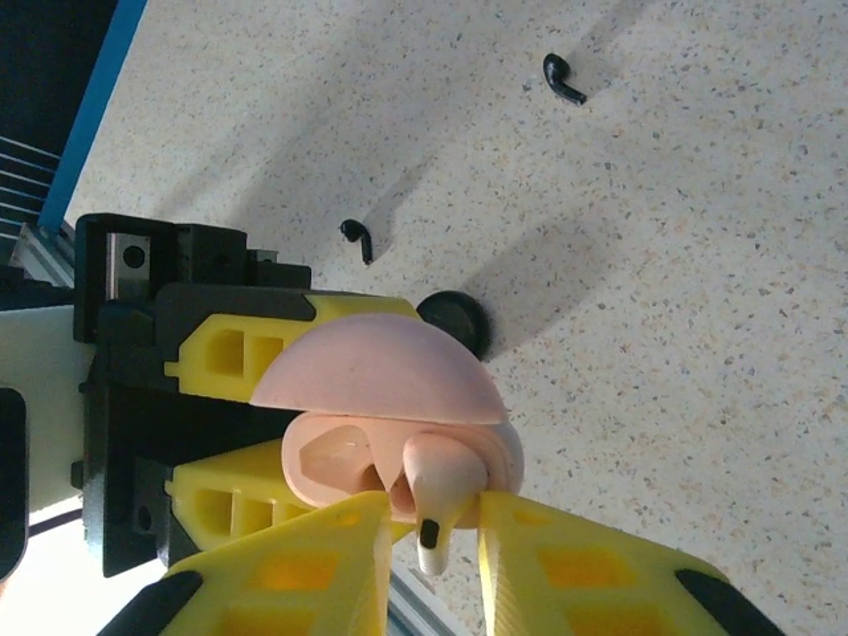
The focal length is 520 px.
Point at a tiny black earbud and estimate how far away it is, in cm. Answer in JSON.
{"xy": [554, 66], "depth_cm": 28.1}
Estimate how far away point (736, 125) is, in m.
0.243
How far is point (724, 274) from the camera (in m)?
0.239
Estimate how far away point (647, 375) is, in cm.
25.2
